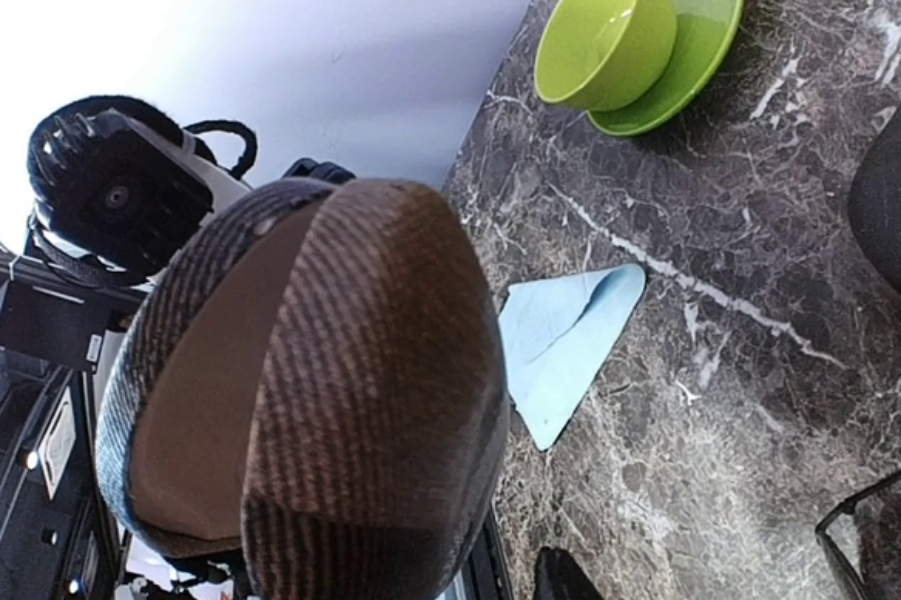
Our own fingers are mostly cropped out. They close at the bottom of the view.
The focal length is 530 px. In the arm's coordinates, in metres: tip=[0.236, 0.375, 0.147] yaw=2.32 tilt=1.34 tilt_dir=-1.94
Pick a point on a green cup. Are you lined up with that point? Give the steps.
Green cup: at (591, 33)
Spot straight below the gripper: (805, 553)
Error right in the picture ≈ -0.001 m
Error up in the picture ≈ 0.334 m
Picture right, in the arm's axes = (cos(yaw), sin(yaw)) = (cos(2.32), sin(2.32)) = (-0.681, 0.732)
Picture up, in the arm's axes = (-sin(yaw), cos(yaw)) = (-0.732, -0.681)
Move = error right × picture right + error up × picture up = -0.001 × (-0.681, 0.732) + 0.334 × (-0.732, -0.681) = (-0.244, -0.228) m
Target = tip + move = (0.236, 0.375) + (-0.244, -0.228) = (-0.008, 0.147) m
Length of the move = √((-0.244)² + (-0.228)²) = 0.334 m
Lined up (within 0.02 m)? 0.334 ≥ 0.02, so no
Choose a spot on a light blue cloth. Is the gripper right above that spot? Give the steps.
Light blue cloth: at (560, 323)
Spot straight below the gripper: (805, 553)
Error right in the picture ≈ -0.124 m
Error up in the picture ≈ 0.175 m
Picture right, in the arm's axes = (cos(yaw), sin(yaw)) = (cos(2.32), sin(2.32)) = (-0.681, 0.732)
Picture up, in the arm's axes = (-sin(yaw), cos(yaw)) = (-0.732, -0.681)
Move = error right × picture right + error up × picture up = -0.124 × (-0.681, 0.732) + 0.175 × (-0.732, -0.681) = (-0.044, -0.210) m
Target = tip + move = (0.236, 0.375) + (-0.044, -0.210) = (0.192, 0.165) m
Length of the move = √((-0.044)² + (-0.210)²) = 0.215 m
Lined up (within 0.02 m)? 0.215 ≥ 0.02, so no
